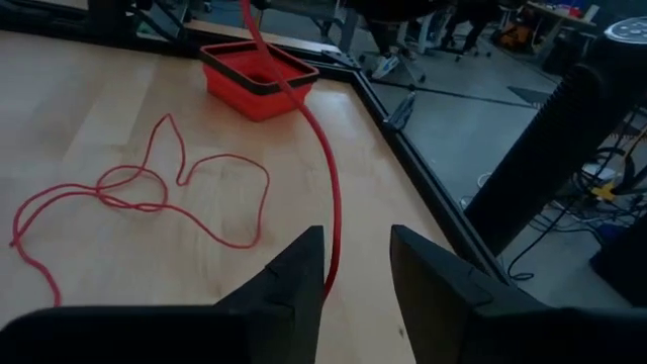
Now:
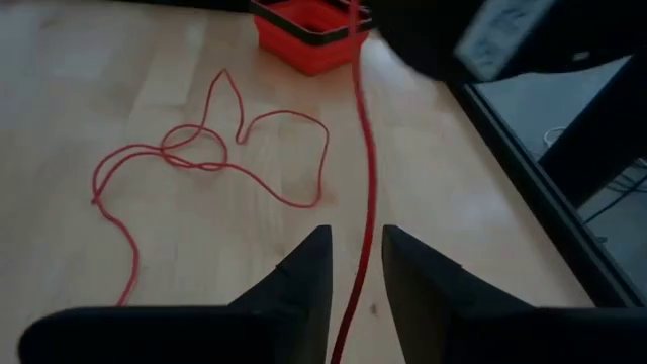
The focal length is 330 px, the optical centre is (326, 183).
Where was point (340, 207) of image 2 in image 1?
[278, 248]
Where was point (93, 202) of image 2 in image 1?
[12, 244]
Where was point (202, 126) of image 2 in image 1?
[143, 167]
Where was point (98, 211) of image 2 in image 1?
[16, 254]
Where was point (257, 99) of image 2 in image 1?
[202, 142]
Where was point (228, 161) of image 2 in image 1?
[168, 202]
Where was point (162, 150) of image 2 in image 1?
[97, 190]
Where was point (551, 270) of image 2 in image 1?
hidden
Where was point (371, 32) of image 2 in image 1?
[314, 85]
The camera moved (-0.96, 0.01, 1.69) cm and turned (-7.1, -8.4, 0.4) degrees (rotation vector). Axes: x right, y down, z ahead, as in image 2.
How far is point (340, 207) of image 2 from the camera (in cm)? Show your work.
Match in image 1: (278, 248)
Lens distortion: small
Without the rotation = (278, 248) rotated by (7.1, 8.4, -0.4) degrees = (327, 206)
Shift in x = 327 − 340 = -13 px
Pixels from centre = 327 − 326 = 1 px
Depth = (focal length × move right − pixels from centre × move ahead) / shift = (330 × (-0.96) − 1 × 1.69) / (-13) = (-316.8 − 1.69) / (-13) = -318.49 / (-13) = 24.5 cm
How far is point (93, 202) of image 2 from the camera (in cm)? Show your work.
Match in image 1: (12, 244)
Lens distortion: small
Without the rotation = (12, 244) rotated by (7.1, 8.4, -0.4) degrees = (97, 200)
Shift in x = 97 − 93 = 4 px, too small to triangulate
Depth ≈ 22.3 cm
